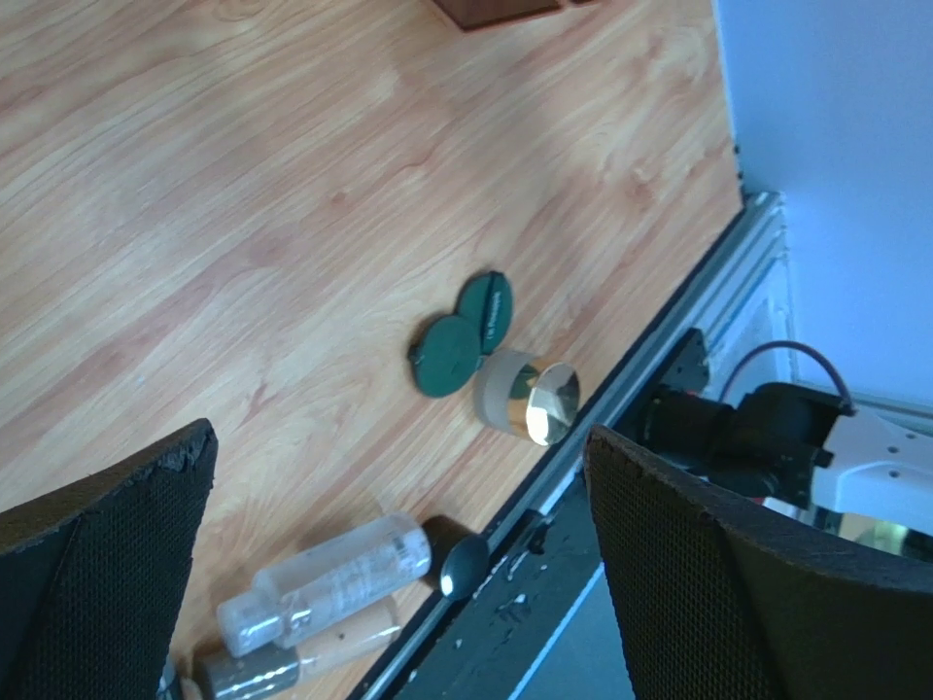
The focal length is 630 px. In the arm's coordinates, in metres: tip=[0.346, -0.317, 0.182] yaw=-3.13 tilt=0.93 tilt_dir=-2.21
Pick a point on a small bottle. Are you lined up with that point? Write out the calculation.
Small bottle: at (325, 584)
Going straight down, the gripper lands at: (158, 341)
Offset right in the image: about 0.067 m
Offset up in the image: about -0.128 m
Image right, in the arm's axes = (cos(yaw), sin(yaw)) = (cos(-3.13), sin(-3.13)) = (-1.000, -0.012)
Image up, in the arm's axes = (-sin(yaw), cos(yaw)) = (0.012, -1.000)
Move = offset right * image right + offset up * image up = 0.067 * (-1.000, -0.012) + (-0.128) * (0.012, -1.000) = (-0.069, 0.127) m
New position = tip + move = (0.346, -0.317) + (-0.069, 0.127) = (0.277, -0.190) m
Length of the move = sqrt((-0.069)^2 + 0.127^2) = 0.145 m
Lined up (within 0.02 m)? 0.145 >= 0.02, so no
